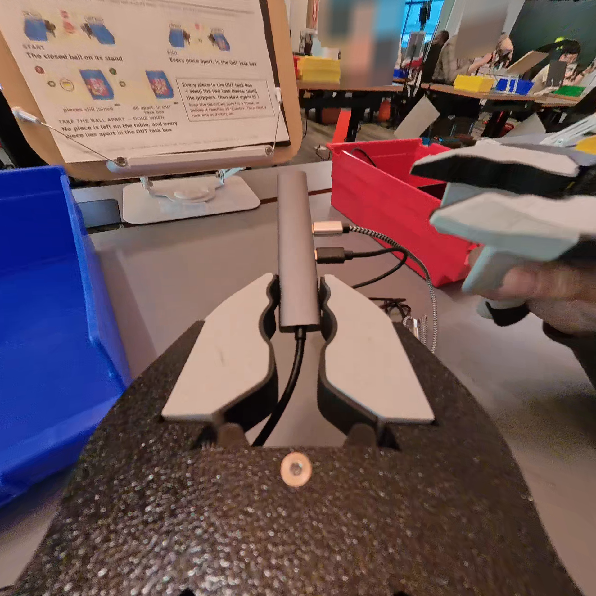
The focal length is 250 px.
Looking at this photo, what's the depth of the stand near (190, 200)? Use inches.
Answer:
About 18 inches.
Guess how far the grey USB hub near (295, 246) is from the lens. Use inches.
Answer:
About 6 inches.
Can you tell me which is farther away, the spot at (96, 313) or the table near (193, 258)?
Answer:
The table near (193, 258).
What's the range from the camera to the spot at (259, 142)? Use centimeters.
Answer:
About 36 centimeters.
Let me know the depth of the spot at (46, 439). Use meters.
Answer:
About 0.14 meters.
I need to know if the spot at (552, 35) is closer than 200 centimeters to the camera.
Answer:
No.
